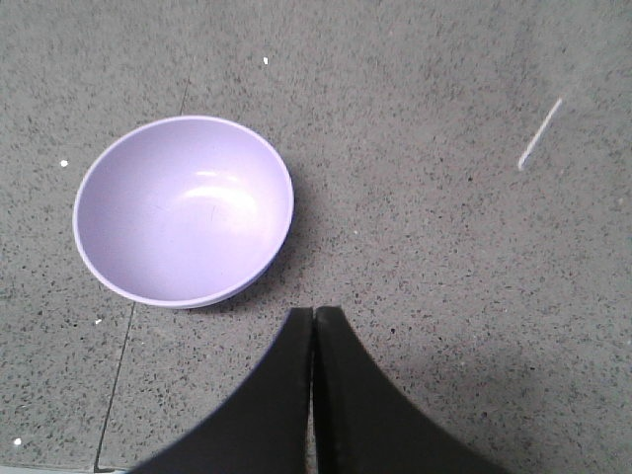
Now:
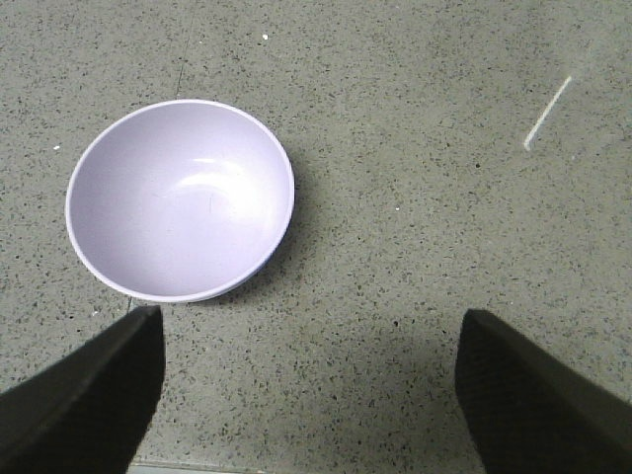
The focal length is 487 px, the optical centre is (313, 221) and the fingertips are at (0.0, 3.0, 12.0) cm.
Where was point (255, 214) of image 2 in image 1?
[256, 225]
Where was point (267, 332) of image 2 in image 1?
[267, 339]
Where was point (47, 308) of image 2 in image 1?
[52, 316]
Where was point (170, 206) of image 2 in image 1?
[173, 217]
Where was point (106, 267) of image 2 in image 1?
[111, 274]
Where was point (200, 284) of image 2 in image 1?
[202, 292]
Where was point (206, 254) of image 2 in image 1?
[208, 263]
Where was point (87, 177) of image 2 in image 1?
[93, 190]
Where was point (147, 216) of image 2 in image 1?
[151, 227]
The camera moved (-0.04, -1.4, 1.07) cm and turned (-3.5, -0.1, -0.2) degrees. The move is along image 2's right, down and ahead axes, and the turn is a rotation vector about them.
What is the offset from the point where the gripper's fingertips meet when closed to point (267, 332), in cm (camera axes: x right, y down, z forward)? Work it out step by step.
Same point in image 1: (267, 339)
Lens distortion: small
With the camera's turn undone = (267, 339) rotated by (3.5, 0.1, 0.2) degrees = (268, 308)
Parallax in y = 308 - 332 = -24 px
Pixels from centre = 308 - 221 = 87 px
Depth = (focal length × move down - pixels from centre × move ahead) / parallax = (487 × (-1.4) - 87 × 1.07) / (-24) = (-681.8 - 93.09) / (-24) = -774.89 / (-24) = 32.3 cm
Right of the camera = (x - centre x) × depth / focal length = (267 - 313) × 32.3 / 487 = -3.1 cm
Down from the camera = (y - centre y) × depth / focal length = (332 - 221) × 32.3 / 487 = 7.4 cm
From the fingertips = (right, down, depth) - fingertips = (-3.1, 7.4, 32.3) - (0.0, 3.0, 12.0) = (-3.1, 4.4, 20.3) cm
Would closing now pinch that exact spot? no
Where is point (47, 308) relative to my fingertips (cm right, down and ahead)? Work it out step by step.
Same point in image 1: (52, 316)
Lens distortion: small
With the camera's turn undone = (52, 316) rotated by (3.5, 0.1, 0.2) degrees = (55, 284)
Parallax in y = 284 - 308 = -24 px
Pixels from centre = 284 - 221 = 63 px
Depth = (focal length × move down - pixels from centre × move ahead) / parallax = (487 × (-1.4) - 63 × 1.07) / (-24) = (-681.8 - 67.41) / (-24) = -749.21 / (-24) = 31.2 cm
Right of the camera ≈ -16.8 cm
Down from the camera ≈ 5.5 cm
From the fingertips = (right, down, depth) - fingertips = (-16.8, 5.5, 31.2) - (0.0, 3.0, 12.0) = (-16.8, 2.5, 19.2) cm
Would closing now pinch that exact spot? no
